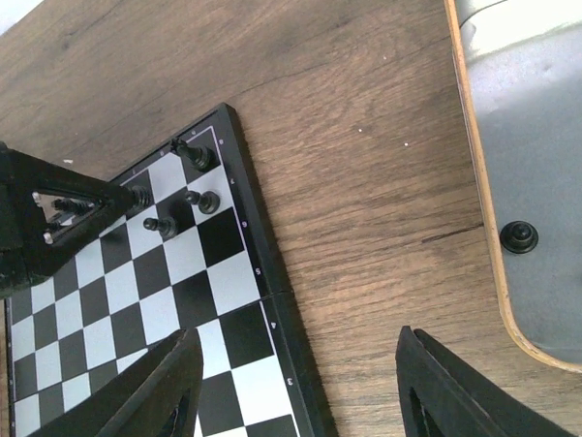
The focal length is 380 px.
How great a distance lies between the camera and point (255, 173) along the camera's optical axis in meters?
0.260

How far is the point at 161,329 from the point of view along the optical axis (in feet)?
0.840

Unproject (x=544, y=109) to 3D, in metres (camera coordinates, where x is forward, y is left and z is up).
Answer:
(0.186, -0.127, 0.054)

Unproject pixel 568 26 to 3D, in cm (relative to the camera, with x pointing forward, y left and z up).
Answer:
(18.8, -14.0, 9.7)

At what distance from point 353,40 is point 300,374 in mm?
210

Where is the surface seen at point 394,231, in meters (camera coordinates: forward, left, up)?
(0.213, -0.058, -0.007)

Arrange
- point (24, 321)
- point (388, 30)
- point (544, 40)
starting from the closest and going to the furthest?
1. point (544, 40)
2. point (388, 30)
3. point (24, 321)

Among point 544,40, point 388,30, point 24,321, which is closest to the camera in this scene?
point 544,40

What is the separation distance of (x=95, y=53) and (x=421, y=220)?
36.8 centimetres

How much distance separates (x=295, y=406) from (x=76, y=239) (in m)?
0.150

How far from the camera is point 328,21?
259mm

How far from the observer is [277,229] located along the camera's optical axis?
248 mm

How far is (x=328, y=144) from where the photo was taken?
0.792ft

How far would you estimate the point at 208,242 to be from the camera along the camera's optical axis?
25.1cm

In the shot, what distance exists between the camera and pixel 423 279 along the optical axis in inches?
7.91

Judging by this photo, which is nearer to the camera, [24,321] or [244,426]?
[244,426]

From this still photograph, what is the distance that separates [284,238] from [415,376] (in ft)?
0.546

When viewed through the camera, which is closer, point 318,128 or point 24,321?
point 318,128

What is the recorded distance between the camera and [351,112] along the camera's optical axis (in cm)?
23.8

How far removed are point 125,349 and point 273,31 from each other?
0.837ft

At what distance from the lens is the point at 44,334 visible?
1.028ft

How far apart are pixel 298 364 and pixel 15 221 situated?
0.158 metres

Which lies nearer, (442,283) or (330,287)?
(442,283)
